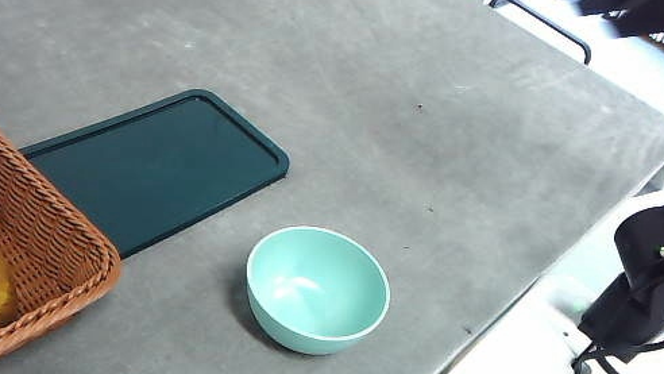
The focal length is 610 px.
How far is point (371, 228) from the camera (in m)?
0.635
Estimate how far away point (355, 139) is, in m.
0.727
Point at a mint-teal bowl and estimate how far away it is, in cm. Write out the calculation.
Location: (317, 289)
Edge pixels: (318, 227), (318, 354)
Span in the image = 354 - 227 = 127 px
Actual span ≈ 11.1 cm
Distance from the camera = focal length * actual span / span in the image = 610 * 11.1 / 127 = 53.3 cm
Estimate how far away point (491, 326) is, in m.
0.583
